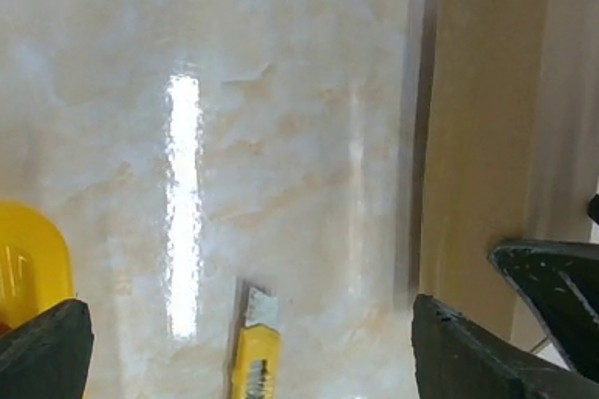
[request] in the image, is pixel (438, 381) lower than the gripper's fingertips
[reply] Yes.
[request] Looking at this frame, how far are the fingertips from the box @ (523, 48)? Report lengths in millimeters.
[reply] The box @ (523, 48) lies roughly 197 mm from the fingertips.
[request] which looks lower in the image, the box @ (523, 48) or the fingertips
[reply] In the image, the fingertips appear lower than the box @ (523, 48).
